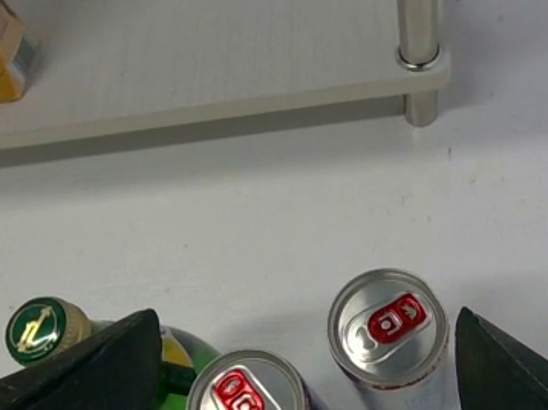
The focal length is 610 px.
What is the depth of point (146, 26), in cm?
45.3
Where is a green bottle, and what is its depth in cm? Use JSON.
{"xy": [46, 326], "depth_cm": 22.3}
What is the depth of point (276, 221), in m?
0.439
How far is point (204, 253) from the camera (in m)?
0.438
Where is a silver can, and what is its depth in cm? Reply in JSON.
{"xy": [386, 322], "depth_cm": 25.6}
